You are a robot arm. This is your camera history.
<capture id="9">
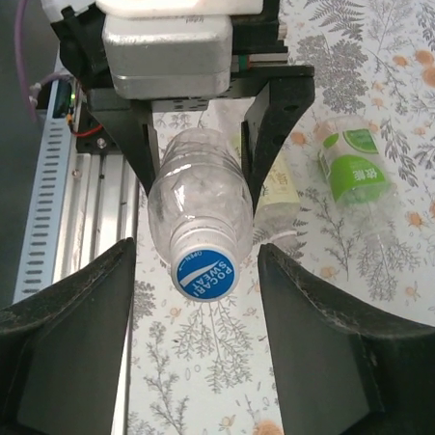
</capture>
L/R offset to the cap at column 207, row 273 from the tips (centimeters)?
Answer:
right by 0.4
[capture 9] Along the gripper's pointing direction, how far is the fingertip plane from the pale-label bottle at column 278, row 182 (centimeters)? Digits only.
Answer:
20.6
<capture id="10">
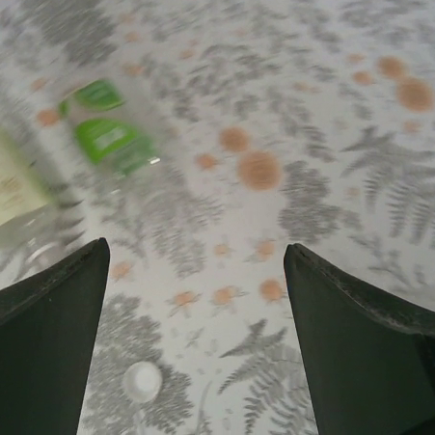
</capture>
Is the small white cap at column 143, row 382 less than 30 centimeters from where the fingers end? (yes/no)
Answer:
Yes
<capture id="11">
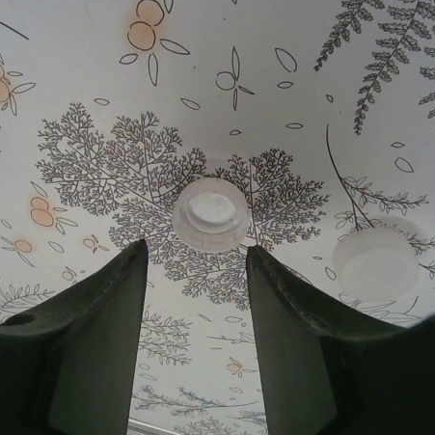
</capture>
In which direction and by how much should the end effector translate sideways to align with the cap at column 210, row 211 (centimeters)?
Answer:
right by 0.6
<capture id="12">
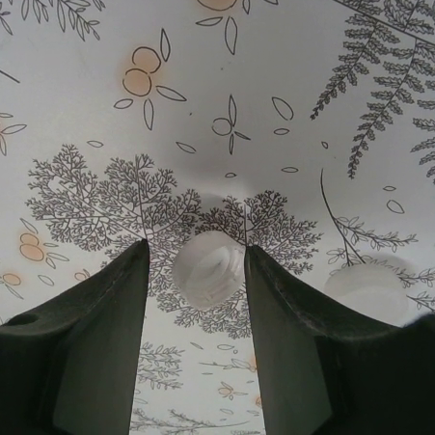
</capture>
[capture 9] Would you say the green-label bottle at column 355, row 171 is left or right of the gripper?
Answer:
right
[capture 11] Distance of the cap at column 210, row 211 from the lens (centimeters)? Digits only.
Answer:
15.7
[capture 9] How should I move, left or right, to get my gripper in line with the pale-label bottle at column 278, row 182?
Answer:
right
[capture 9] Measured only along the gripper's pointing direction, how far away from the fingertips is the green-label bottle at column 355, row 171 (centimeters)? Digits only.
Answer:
21.9
